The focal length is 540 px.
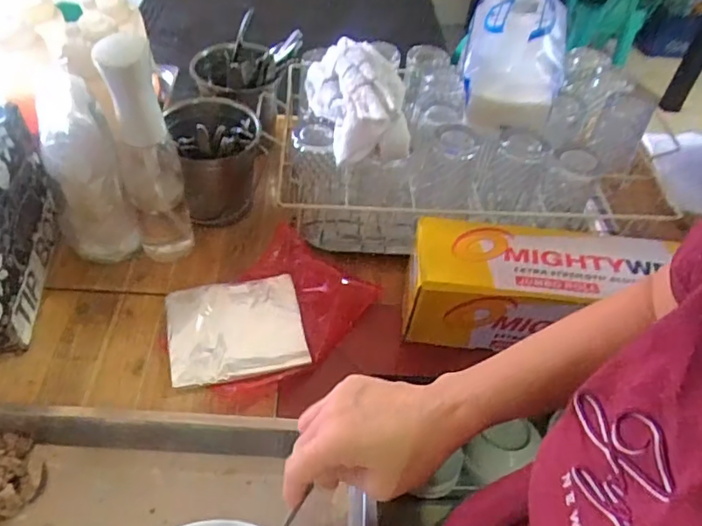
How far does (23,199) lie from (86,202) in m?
0.078

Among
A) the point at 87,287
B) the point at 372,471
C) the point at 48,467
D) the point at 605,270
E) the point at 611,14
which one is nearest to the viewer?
the point at 372,471

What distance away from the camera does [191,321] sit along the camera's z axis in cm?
62.8

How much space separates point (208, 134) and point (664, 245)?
0.531m

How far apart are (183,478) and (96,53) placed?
0.408m

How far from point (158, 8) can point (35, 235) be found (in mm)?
894

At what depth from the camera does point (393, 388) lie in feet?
1.271

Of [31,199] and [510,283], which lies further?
[31,199]

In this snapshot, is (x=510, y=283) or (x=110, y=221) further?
(x=110, y=221)

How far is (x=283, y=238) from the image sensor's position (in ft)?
2.281

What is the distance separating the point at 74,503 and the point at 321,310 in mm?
322

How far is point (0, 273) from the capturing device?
1.757 ft

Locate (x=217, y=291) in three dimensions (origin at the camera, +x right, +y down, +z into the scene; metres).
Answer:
(-0.165, 0.035, 0.660)

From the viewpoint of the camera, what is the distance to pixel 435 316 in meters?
0.608

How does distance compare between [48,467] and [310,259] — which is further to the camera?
[310,259]

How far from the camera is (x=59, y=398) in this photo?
1.799 ft

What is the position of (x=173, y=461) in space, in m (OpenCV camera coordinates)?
(-0.174, 0.195, 0.522)

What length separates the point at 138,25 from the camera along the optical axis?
31.09 inches

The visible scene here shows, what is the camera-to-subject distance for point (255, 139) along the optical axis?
68.0cm

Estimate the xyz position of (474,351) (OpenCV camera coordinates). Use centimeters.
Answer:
(14.5, 10.5, 64.9)

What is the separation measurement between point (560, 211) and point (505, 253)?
0.492ft

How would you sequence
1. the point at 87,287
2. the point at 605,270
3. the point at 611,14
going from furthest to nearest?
the point at 611,14
the point at 87,287
the point at 605,270

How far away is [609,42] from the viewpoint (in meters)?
2.380
